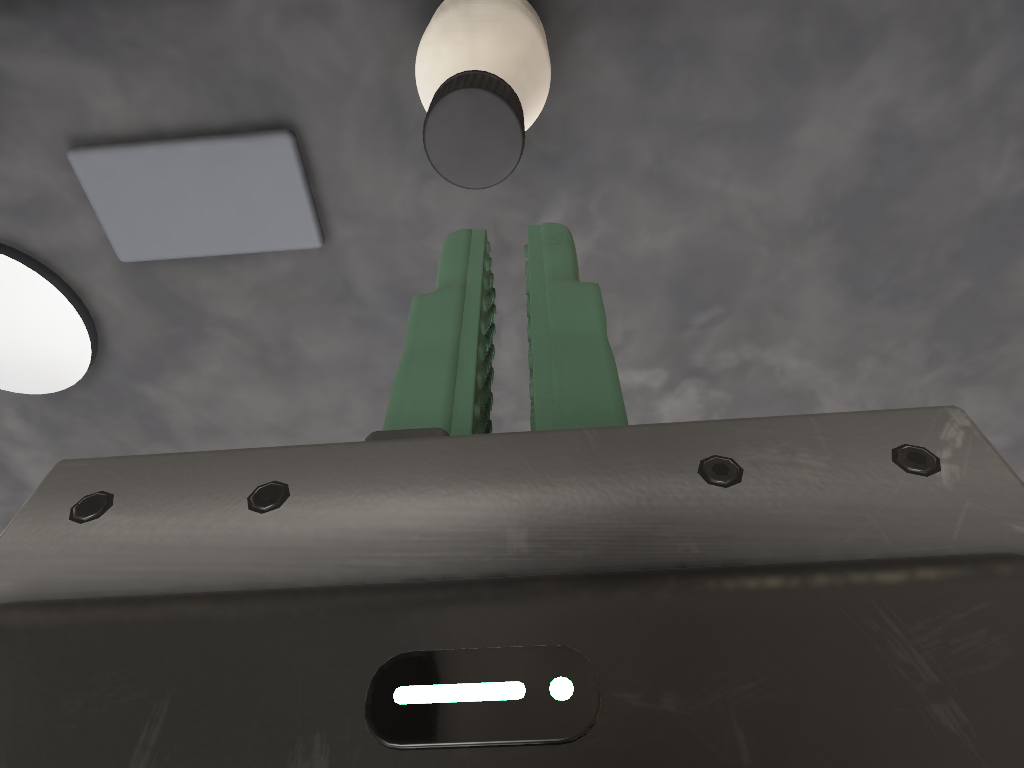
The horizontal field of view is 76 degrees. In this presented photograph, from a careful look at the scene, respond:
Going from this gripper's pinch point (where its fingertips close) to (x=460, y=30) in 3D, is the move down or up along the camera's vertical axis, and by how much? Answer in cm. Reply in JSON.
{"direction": "up", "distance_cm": 9.0}

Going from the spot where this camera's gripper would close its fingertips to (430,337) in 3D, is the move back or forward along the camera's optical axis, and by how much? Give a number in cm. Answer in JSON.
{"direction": "back", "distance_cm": 4.2}

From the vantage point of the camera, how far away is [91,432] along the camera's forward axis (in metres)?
0.43

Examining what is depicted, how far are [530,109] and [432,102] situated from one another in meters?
0.05

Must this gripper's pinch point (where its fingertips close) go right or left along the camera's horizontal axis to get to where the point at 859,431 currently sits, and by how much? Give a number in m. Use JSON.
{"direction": "right", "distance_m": 0.040}

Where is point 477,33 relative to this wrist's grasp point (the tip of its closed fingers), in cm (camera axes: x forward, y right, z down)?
(5.8, -1.1, -8.7)

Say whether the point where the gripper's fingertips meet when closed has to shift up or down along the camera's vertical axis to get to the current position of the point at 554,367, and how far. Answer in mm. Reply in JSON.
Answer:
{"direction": "down", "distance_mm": 27}

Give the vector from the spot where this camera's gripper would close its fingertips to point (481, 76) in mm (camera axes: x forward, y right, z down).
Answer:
(31, -8, -60)

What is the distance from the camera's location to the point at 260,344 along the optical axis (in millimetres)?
383

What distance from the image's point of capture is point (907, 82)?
0.962 ft

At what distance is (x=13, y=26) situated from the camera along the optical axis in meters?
0.28

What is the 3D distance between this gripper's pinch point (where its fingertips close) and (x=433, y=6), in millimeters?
175

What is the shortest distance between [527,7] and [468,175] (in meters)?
0.10

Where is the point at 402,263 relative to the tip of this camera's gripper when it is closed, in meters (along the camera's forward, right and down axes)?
(0.189, -0.058, -0.035)

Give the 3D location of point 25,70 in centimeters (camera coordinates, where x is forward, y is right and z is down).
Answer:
(29.1, -21.6, -13.9)

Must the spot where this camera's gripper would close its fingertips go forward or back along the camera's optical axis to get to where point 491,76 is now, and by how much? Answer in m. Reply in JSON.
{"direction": "forward", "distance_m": 0.036}

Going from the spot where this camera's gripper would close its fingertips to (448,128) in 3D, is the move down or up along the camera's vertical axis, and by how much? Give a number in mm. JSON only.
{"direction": "up", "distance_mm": 44}

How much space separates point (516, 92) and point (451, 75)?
0.02 meters

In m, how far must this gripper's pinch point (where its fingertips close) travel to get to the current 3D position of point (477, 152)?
0.05

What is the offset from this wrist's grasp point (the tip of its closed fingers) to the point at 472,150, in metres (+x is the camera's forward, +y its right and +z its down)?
(0.032, -0.011, -0.039)
